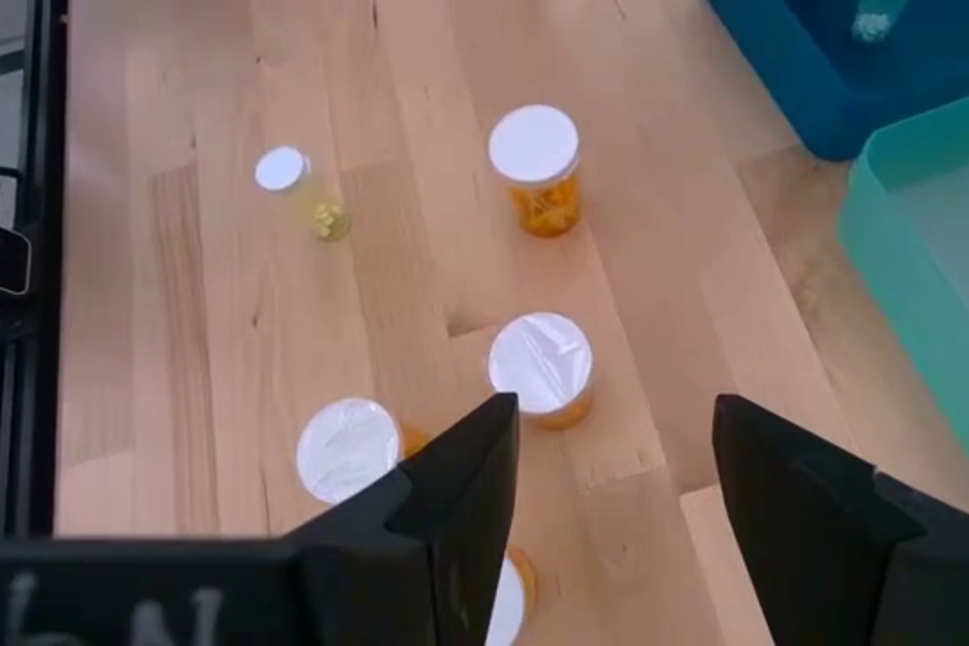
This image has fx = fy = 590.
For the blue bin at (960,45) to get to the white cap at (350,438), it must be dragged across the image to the left.
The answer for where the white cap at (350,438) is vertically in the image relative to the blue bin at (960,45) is down.
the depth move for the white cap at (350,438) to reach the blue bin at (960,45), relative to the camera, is farther
